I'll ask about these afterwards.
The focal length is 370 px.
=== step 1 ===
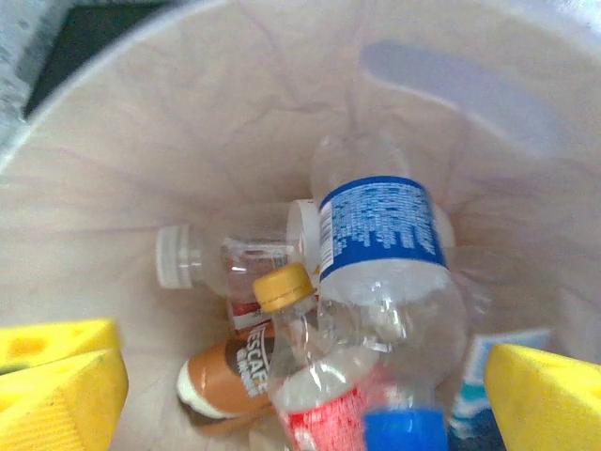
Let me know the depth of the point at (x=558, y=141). approx. 155 millimetres
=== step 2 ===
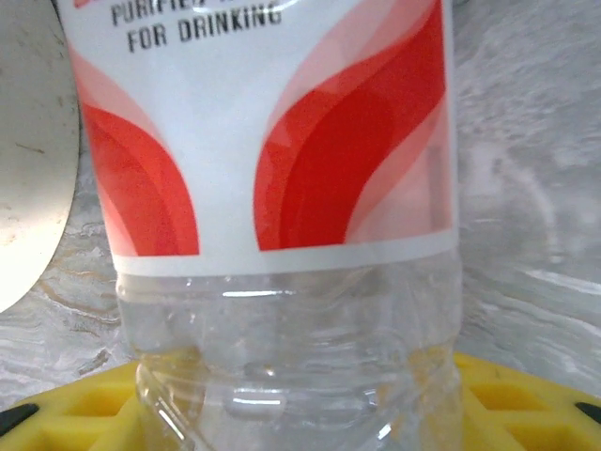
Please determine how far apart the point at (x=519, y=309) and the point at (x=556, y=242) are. approx. 24 millimetres
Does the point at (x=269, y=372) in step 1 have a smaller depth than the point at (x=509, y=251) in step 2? no
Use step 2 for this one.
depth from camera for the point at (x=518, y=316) approx. 119 millimetres
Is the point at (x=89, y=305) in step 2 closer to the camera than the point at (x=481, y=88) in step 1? no
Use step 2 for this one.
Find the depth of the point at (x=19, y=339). approx. 192 millimetres
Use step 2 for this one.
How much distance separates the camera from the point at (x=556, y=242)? approx. 114 millimetres
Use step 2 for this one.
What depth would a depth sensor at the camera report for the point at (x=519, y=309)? approx. 119 millimetres
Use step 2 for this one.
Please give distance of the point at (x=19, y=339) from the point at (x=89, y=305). approx. 55 millimetres
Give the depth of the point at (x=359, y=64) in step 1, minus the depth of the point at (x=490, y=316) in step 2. 24 millimetres
